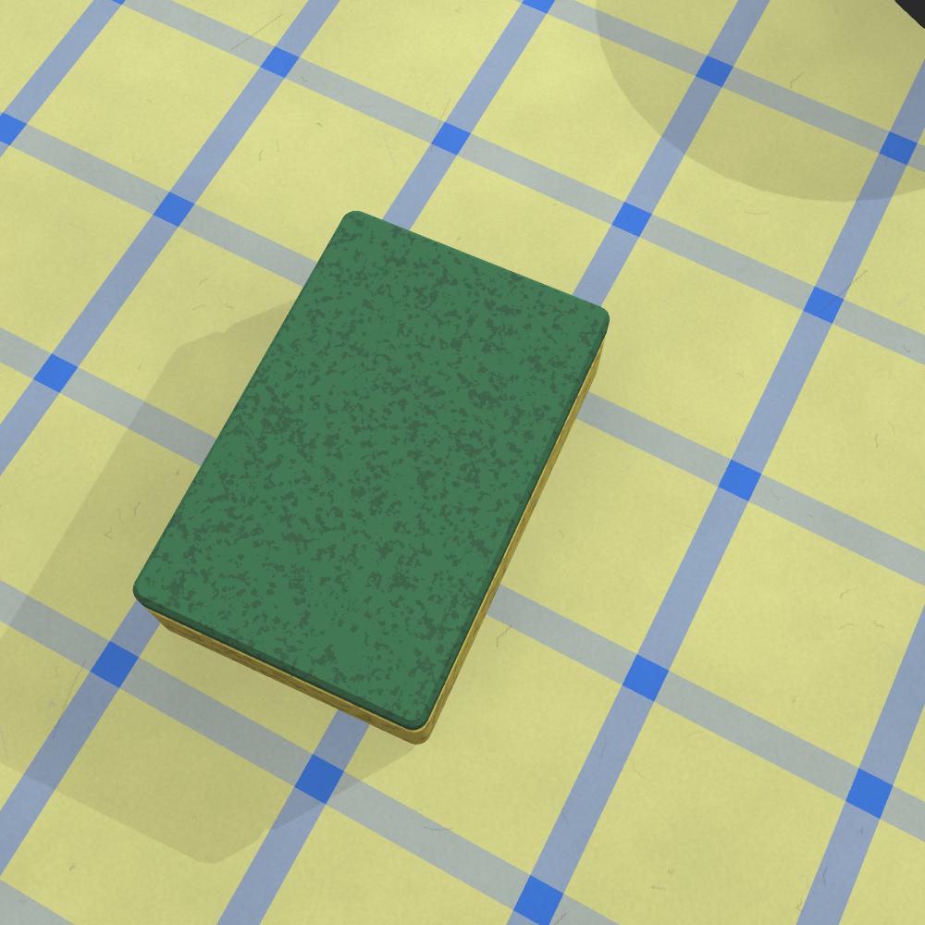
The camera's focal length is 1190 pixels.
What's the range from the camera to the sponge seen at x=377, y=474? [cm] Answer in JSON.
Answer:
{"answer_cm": 22.5}
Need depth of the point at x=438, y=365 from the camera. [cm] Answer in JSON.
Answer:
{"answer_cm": 23.4}
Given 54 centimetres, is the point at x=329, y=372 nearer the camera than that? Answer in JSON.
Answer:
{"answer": true}
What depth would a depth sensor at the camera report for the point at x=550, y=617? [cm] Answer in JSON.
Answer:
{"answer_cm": 24.2}
